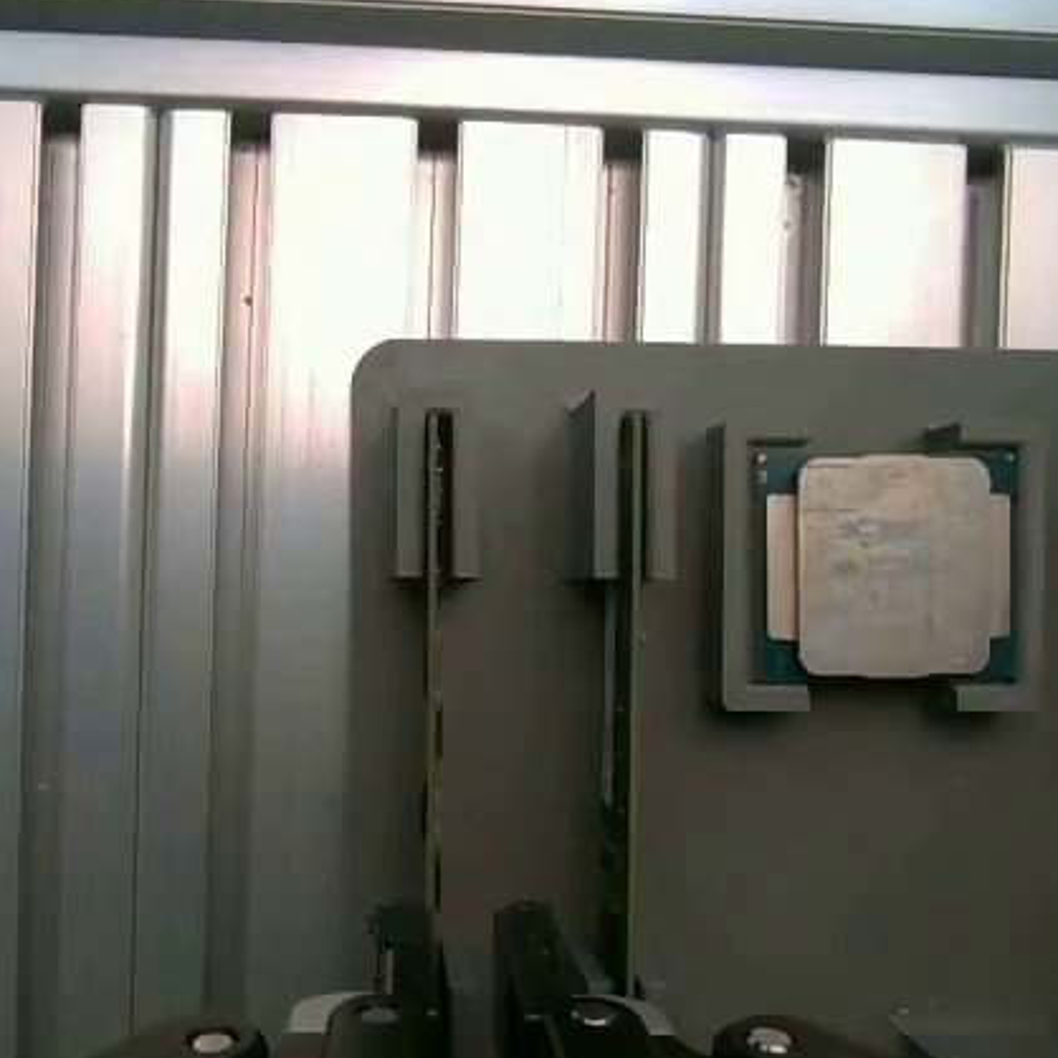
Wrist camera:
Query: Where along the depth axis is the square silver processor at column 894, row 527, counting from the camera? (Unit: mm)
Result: Roughly 193 mm from the viewpoint.
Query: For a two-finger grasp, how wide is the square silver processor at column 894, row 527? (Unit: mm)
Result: Something like 39 mm.
